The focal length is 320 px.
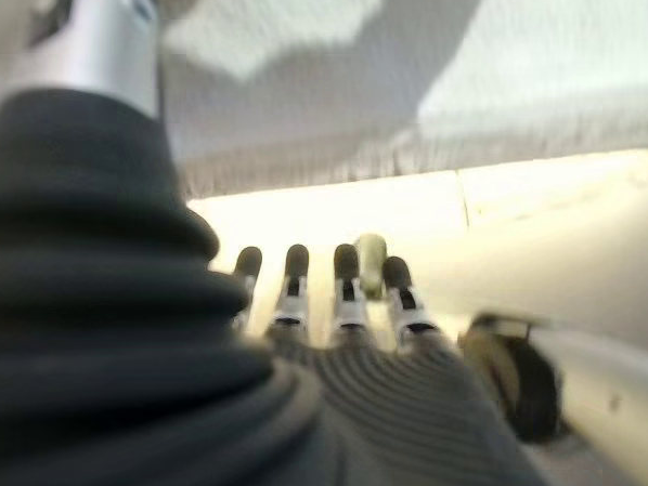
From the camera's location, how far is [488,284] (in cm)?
62.1

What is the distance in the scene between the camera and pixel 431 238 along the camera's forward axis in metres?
0.575

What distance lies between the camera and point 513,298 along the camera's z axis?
63.8 cm

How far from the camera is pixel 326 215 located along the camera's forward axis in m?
0.513

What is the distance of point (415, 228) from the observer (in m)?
0.563

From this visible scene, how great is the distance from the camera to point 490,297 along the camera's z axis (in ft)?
2.049

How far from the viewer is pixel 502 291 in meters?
0.630

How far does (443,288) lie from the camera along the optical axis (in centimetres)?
59.5
